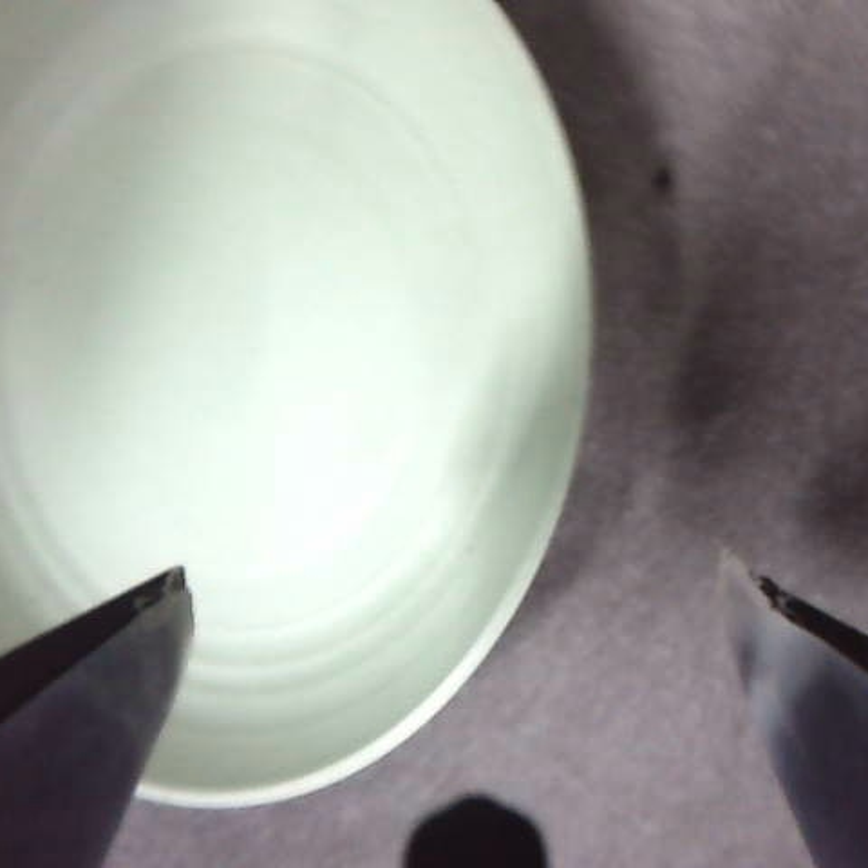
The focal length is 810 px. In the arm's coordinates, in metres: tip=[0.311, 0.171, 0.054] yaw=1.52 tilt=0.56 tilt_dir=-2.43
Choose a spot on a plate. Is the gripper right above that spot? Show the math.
Plate: at (234, 293)
Where the gripper would land: (509, 570)
Offset right in the image ≈ -0.072 m
Offset up in the image ≈ 0.058 m
Image right, in the arm's axes = (cos(yaw), sin(yaw)) = (cos(1.52), sin(1.52)) = (0.051, 0.999)
Image up, in the arm's axes = (-sin(yaw), cos(yaw)) = (-0.999, 0.051)
Move = offset right × image right + offset up × image up = -0.072 × (0.051, 0.999) + 0.058 × (-0.999, 0.051) = (-0.062, -0.069) m
Goal = tip + move = (0.311, 0.171) + (-0.062, -0.069) = (0.249, 0.102) m
Distance to move = √((-0.062)² + (-0.069)²) = 0.093 m
Lined up (within 0.02 m)? 0.093 ≥ 0.02, so no
